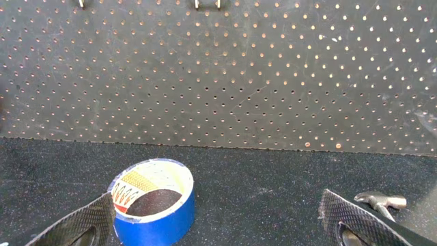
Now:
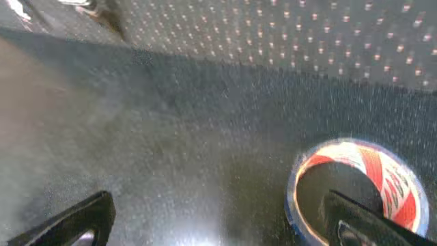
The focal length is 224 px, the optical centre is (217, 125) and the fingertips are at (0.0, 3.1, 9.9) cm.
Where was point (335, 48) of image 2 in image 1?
[160, 123]
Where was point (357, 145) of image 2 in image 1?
[160, 160]
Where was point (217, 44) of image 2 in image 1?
[84, 127]
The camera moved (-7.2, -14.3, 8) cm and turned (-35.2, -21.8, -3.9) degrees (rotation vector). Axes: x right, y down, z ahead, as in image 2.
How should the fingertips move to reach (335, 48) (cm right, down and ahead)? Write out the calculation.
Same point in image 1: (160, 123)
Lens distortion: small
Without the rotation = (160, 123) rotated by (35.2, 21.8, 3.9) degrees = (252, -37)
Shift in y = -37 - 48 = -85 px
Pixels from centre = -37 - 125 = -162 px
Depth = (focal length * move down - pixels from centre * move ahead) / shift = (224 * (-14.3) - (-162) * 8) / (-85) = (-3203.2 - (-1296)) / (-85) = -1907.2 / (-85) = 22.4 cm
Right of the camera = (x - centre x) * depth / focal length = (335 - 217) * 22.4 / 224 = 11.8 cm
Down from the camera = (y - centre y) * depth / focal length = (48 - 125) * 22.4 / 224 = -7.7 cm
Offset = (right, down, depth) - fingertips = (11.8, -7.7, 22.4) - (0.0, 3.1, 9.9) = (11.8, -10.8, 12.5) cm
Between the fingers? no
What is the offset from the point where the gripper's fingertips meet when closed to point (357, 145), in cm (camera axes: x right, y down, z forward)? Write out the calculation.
Same point in image 1: (160, 160)
Lens distortion: small
Without the rotation = (160, 160) rotated by (35.2, 21.8, 3.9) degrees = (251, 12)
Shift in y = 12 - 145 = -133 px
Pixels from centre = 12 - 125 = -113 px
Depth = (focal length * move down - pixels from centre * move ahead) / shift = (224 * (-14.3) - (-113) * 8) / (-133) = (-3203.2 - (-904)) / (-133) = -2299.2 / (-133) = 17.3 cm
Right of the camera = (x - centre x) * depth / focal length = (357 - 217) * 17.3 / 224 = 10.8 cm
Down from the camera = (y - centre y) * depth / focal length = (145 - 125) * 17.3 / 224 = 1.5 cm
Offset = (right, down, depth) - fingertips = (10.8, 1.5, 17.3) - (0.0, 3.1, 9.9) = (10.8, -1.6, 7.4) cm
Between the fingers? no
